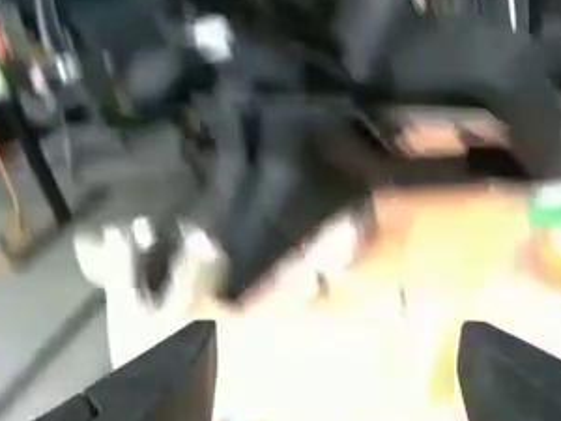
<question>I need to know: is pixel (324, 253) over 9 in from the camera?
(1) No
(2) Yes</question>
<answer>2</answer>
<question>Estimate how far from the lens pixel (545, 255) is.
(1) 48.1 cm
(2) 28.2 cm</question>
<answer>1</answer>
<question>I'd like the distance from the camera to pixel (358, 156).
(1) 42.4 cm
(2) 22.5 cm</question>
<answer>2</answer>
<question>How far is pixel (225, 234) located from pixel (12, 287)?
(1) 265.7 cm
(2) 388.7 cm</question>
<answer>1</answer>
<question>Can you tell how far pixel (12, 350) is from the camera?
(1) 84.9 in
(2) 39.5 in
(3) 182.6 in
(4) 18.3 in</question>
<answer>1</answer>
